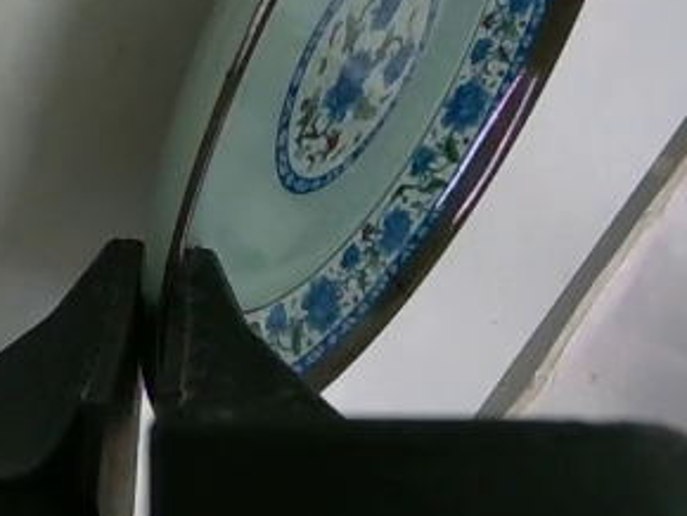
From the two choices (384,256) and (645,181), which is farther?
(645,181)

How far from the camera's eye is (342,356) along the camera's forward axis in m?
0.218

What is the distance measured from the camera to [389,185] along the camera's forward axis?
0.215 m

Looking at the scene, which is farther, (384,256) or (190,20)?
(384,256)

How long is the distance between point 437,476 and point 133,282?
0.301 feet

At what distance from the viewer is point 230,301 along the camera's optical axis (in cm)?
11.6

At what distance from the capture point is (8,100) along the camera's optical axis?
0.131 m

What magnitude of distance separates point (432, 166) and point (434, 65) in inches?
1.04

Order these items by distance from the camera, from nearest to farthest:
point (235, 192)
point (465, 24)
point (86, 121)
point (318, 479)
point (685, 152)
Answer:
point (318, 479)
point (86, 121)
point (235, 192)
point (465, 24)
point (685, 152)

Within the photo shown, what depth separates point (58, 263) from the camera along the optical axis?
0.156 metres

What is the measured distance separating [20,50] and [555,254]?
238 mm

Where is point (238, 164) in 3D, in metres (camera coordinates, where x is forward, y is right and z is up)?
(0.166, -0.019, 0.017)

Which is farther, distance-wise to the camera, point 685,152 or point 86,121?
point 685,152

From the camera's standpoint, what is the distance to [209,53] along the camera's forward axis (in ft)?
0.384

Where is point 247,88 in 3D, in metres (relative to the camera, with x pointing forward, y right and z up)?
(0.157, -0.016, 0.029)

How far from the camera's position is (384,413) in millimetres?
287

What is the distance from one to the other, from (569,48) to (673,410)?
0.377 meters

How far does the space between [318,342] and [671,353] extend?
35.3 cm

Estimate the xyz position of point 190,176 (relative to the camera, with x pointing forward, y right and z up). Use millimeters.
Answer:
(119, -20, 11)

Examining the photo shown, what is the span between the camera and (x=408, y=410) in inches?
11.85

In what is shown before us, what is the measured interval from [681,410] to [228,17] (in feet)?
1.789

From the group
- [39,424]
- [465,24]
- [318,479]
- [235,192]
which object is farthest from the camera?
[465,24]

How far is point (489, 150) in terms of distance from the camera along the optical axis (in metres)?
0.229
